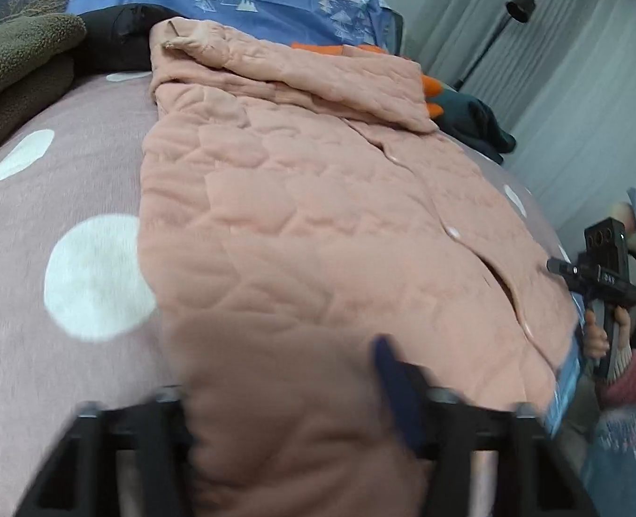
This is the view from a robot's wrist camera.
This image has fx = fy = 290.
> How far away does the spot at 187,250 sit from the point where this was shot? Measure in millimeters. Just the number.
115
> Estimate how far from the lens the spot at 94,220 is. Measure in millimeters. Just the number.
128
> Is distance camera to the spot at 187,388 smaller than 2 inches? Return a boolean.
false
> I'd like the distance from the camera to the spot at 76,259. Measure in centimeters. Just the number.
10.9
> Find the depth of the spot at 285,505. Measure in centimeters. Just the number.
6.5
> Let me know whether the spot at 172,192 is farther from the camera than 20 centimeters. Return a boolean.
false
